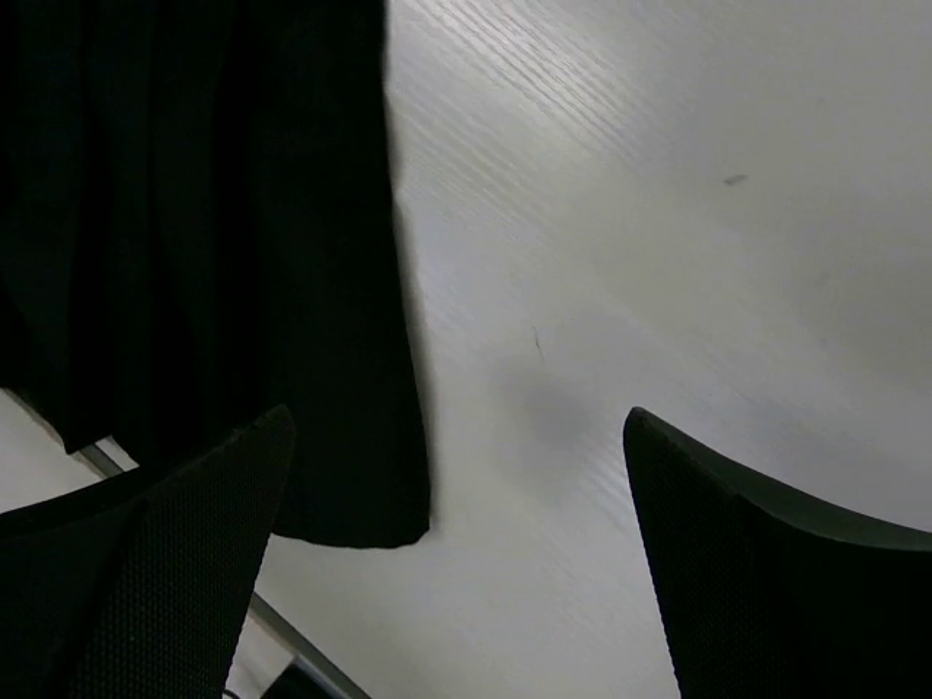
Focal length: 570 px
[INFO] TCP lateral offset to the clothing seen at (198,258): 0.129 m to the left
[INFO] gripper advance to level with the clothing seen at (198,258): 0.125 m
